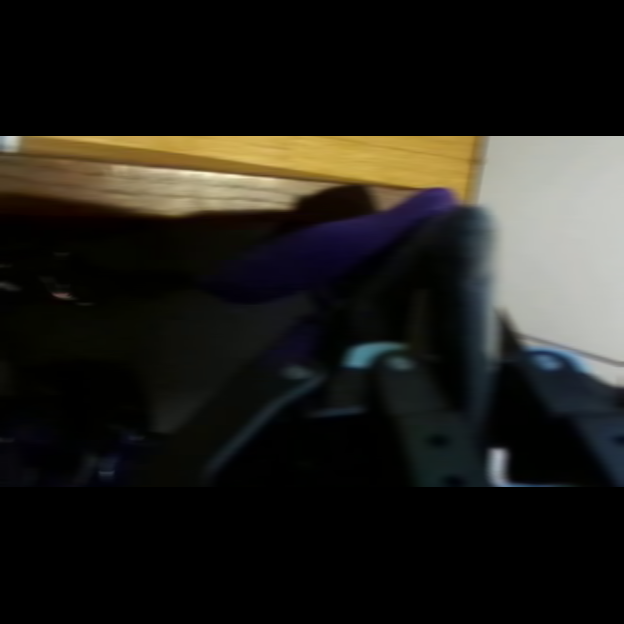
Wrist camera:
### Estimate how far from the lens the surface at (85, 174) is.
18.7 cm

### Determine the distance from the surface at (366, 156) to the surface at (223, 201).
162.7 cm

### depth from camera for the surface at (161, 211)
21.3 cm

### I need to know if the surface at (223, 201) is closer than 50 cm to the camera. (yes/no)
Yes

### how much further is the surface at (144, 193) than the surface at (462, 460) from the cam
11.1 cm

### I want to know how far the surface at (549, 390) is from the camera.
11.3 cm

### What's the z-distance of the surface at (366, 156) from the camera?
180.0 cm

